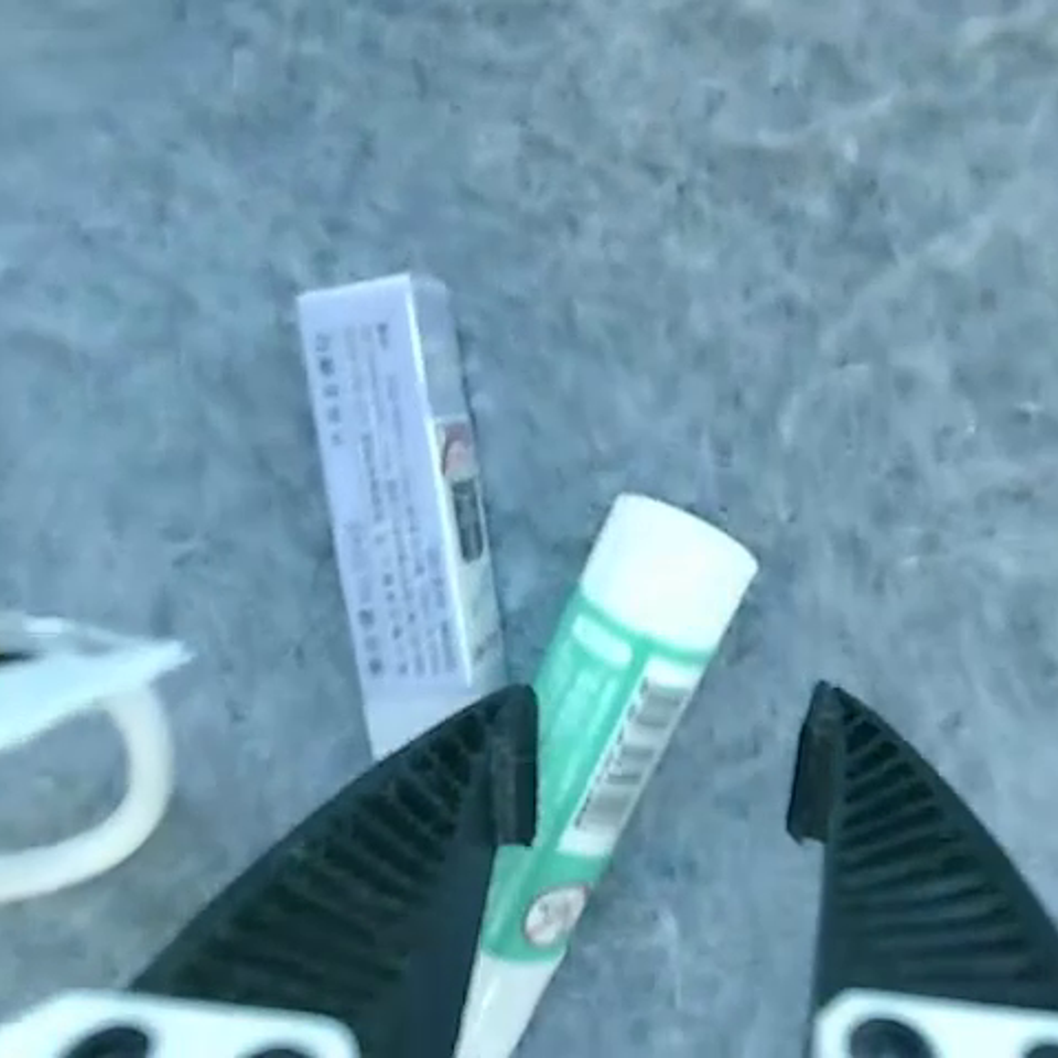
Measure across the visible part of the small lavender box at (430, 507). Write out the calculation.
Physical size: about 2.2 cm
Edges: (332, 524), (486, 498)
Size in the image = sqrt((486 - 332)^2 + (524 - 498)^2) = 156 px
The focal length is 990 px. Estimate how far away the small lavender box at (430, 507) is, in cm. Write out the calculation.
Distance from the camera = focal length * physical size / size in the image = 990 * 2.2 / 156 = 14.0 cm
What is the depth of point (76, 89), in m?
0.14
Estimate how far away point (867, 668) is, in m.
0.14
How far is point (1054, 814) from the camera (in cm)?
13.3
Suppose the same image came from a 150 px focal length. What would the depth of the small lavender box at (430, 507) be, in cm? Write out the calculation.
Distance from the camera = focal length * physical size / size in the image = 150 * 2.2 / 156 = 2.1 cm
